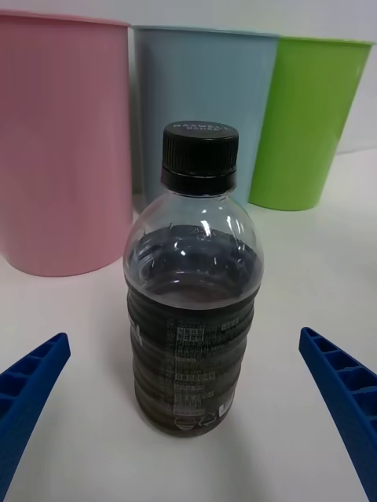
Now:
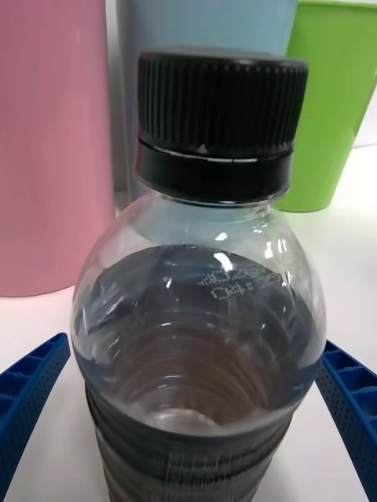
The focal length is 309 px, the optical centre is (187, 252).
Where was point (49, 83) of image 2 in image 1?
[91, 116]
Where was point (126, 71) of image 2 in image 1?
[143, 98]
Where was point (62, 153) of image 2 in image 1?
[98, 165]
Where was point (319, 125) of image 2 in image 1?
[304, 134]
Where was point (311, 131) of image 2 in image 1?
[298, 140]
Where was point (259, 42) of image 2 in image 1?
[248, 75]
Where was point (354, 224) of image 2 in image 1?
[339, 219]
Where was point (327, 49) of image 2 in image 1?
[307, 73]
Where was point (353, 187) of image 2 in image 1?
[342, 186]
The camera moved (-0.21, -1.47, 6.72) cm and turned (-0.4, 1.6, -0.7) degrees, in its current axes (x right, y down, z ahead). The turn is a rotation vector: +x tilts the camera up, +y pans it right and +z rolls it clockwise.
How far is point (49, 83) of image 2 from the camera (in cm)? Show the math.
Same point in image 1: (91, 116)
Lens distortion: small
Corrected for the turn = (91, 116) rotated by (0.4, -1.6, 0.7) degrees = (83, 111)
Shift in x = 83 − 49 = 34 px
Pixels from centre = 83 − 187 = -104 px
Depth = (focal length × move right − pixels from centre × move ahead) ÷ shift = (309 × (-0.21) − (-104) × 6.72) ÷ 34 = (-64.89 − (-698.88)) ÷ 34 = 633.99 ÷ 34 = 18.6 cm
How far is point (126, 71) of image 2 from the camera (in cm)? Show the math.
Same point in image 1: (143, 98)
Lens distortion: small
Corrected for the turn = (143, 98) rotated by (0.4, -1.6, 0.7) degrees = (136, 94)
Shift in y = 94 − 71 = 23 px
Pixels from centre = 94 − 252 = -158 px
Depth = (focal length × move down − pixels from centre × move ahead) ÷ shift = (309 × (-1.47) − (-158) × 6.72) ÷ 23 = (-454.23 − (-1061.76)) ÷ 23 = 607.53 ÷ 23 = 26.4 cm
